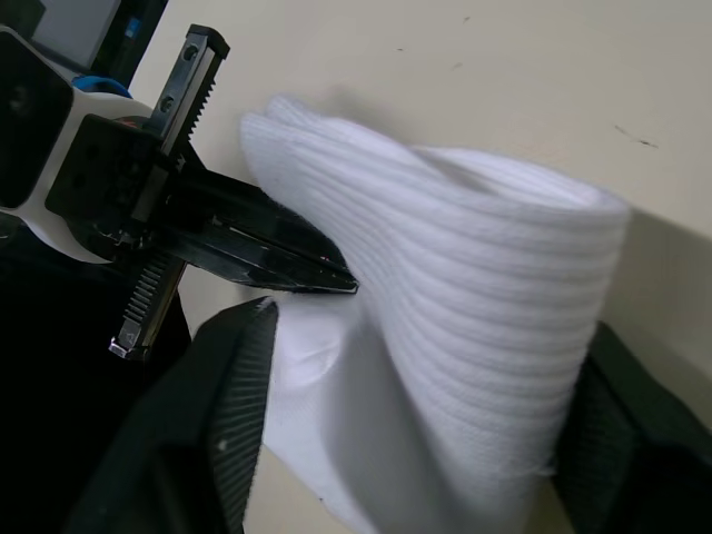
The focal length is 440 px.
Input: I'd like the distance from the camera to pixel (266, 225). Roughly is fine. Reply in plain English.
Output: Looking through the camera, pixel (266, 225) is about 14 cm away.
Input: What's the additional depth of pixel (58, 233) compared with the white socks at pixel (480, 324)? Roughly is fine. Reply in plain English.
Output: The extra depth of pixel (58, 233) over the white socks at pixel (480, 324) is 9 cm.
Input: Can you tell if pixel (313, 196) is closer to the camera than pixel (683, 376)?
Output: Nope
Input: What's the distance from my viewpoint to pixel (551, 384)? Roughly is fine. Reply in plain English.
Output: The depth of pixel (551, 384) is 7 cm.
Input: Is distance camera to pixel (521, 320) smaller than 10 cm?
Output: Yep
